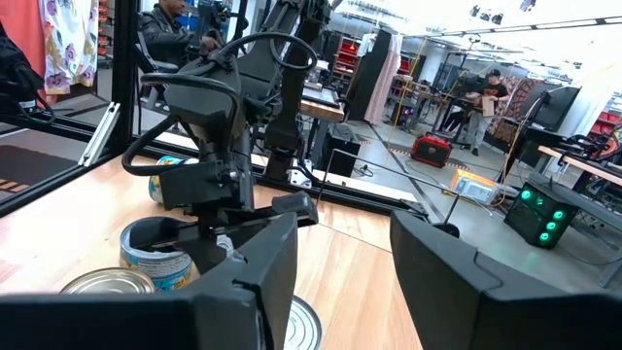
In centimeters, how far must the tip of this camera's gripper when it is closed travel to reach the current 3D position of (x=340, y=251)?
50.4

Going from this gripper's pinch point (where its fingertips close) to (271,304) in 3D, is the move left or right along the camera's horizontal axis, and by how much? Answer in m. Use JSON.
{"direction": "left", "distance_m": 0.019}

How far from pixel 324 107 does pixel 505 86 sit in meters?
4.121

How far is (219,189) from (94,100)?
13.969 feet

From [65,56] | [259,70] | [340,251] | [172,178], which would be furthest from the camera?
[65,56]

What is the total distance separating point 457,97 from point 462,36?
946mm

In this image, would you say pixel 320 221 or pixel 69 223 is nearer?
pixel 69 223

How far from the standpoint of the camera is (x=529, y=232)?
3.276m

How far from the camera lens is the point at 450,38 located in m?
4.967

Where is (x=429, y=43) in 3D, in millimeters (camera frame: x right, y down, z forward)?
(1920, -2114, 5023)

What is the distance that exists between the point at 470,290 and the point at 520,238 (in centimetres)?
383.9

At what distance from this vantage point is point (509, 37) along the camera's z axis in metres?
4.688

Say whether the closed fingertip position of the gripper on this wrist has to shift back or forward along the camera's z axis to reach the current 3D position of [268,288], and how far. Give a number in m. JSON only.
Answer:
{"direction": "back", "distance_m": 0.039}

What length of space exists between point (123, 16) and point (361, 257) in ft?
2.218

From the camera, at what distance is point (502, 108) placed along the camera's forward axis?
4.715 meters

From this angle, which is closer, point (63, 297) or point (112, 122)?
point (63, 297)

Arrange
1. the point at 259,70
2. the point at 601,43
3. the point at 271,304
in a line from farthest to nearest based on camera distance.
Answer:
the point at 601,43, the point at 259,70, the point at 271,304

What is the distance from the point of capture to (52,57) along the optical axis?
10.338ft

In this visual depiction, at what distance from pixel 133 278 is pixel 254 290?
1.022ft

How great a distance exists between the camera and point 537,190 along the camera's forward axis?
3298mm

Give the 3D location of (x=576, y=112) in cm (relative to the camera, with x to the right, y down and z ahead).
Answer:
(369.8, -87.5, 431.8)

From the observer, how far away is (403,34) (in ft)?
16.540

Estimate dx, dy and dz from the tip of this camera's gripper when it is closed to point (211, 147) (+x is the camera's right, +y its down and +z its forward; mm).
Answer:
(-103, -46, 193)

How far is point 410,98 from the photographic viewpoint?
5.239 meters

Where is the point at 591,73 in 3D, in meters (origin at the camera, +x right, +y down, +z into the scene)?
(3.779, -1.367, 4.188)

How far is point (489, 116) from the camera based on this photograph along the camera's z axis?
481.1 cm

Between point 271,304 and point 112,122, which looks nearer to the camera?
point 271,304
